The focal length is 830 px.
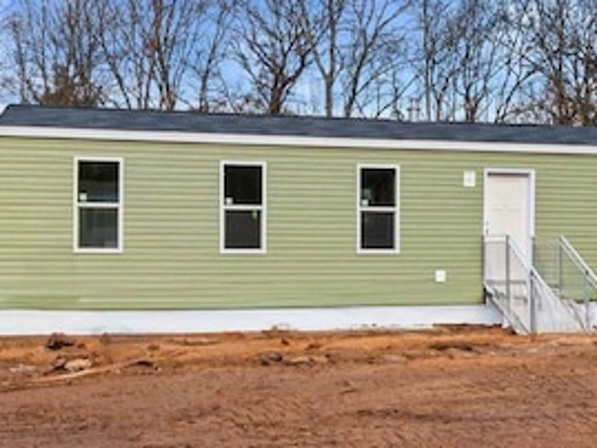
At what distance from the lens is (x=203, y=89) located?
79.0 ft

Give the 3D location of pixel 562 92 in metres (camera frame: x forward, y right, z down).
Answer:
(24.50, 7.70, -3.85)

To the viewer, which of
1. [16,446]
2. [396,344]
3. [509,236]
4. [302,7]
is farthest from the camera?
[302,7]

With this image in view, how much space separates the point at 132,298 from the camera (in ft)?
37.7

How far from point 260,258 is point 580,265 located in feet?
15.3

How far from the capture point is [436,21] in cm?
2465

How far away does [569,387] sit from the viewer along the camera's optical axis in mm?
7547

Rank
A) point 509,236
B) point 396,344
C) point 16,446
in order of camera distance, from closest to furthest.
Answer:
point 16,446
point 396,344
point 509,236

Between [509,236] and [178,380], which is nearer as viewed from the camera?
[178,380]

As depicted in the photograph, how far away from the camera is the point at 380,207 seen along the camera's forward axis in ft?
40.9

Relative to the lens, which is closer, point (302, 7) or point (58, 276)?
point (58, 276)

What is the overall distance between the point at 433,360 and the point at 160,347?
3313 millimetres

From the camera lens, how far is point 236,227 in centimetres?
1198

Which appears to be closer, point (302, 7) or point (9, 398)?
point (9, 398)

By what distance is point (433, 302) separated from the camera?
12.6 metres

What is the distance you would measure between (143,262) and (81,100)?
13.5 m

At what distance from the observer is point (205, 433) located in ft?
18.8

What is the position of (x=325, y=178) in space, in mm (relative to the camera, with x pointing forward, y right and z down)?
(12195, 383, -665)

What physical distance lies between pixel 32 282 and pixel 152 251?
5.48ft

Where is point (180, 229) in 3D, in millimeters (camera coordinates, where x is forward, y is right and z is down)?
(11669, -1667, 81)

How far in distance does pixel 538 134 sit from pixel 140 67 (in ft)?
45.6

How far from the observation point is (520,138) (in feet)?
43.0

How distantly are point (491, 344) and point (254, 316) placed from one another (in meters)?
3.41
